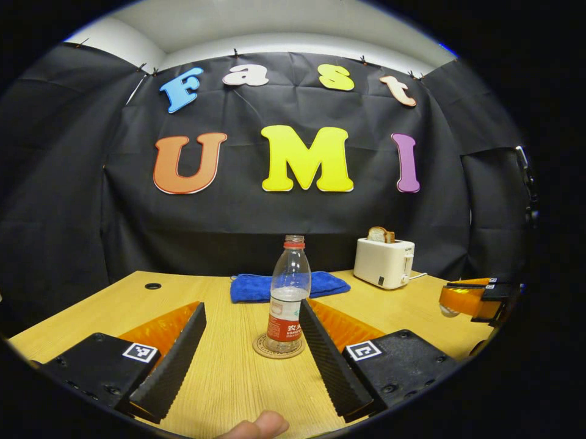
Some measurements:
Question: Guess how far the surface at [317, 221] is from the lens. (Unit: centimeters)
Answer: 67.7 cm

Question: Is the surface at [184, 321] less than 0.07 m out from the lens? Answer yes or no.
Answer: no

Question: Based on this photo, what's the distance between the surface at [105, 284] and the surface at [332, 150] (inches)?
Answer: 42.6 in

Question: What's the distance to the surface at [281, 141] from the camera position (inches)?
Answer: 26.1 in

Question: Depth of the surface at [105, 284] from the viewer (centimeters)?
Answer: 45.4 cm

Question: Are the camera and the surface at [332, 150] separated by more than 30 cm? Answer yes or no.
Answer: yes

